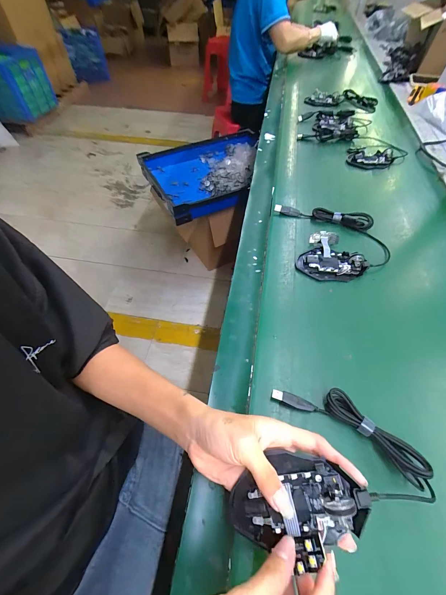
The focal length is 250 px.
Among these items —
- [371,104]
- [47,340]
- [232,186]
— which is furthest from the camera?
[232,186]

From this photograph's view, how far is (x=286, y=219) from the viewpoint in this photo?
525 mm

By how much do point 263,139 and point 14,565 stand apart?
0.890 metres

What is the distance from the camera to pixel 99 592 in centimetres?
33.9

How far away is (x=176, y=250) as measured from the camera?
148.3 centimetres

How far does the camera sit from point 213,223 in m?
1.083

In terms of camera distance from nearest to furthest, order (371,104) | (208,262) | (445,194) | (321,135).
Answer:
(445,194) < (321,135) < (371,104) < (208,262)

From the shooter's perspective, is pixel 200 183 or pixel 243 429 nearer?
pixel 243 429

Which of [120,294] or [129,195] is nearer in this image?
[120,294]

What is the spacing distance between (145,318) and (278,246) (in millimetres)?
902

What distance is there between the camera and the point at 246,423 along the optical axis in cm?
24.8

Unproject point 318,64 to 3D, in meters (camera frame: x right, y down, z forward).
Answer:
(0.415, -1.017, 1.109)

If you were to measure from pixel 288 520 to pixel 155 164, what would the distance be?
52.33 inches

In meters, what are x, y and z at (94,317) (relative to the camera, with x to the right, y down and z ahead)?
(-0.166, 0.025, 0.329)

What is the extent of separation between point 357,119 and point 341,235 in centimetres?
48.3

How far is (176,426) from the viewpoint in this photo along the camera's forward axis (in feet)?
0.910

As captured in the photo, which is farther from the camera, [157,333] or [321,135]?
[157,333]

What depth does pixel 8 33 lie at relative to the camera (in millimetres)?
1752

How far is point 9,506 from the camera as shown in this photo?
0.232 m

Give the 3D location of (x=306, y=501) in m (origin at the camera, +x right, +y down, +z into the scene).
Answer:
(0.074, 0.180, 0.226)

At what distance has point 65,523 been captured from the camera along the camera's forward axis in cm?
28.8

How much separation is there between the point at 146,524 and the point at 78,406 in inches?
9.31

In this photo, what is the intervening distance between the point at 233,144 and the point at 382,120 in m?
0.651
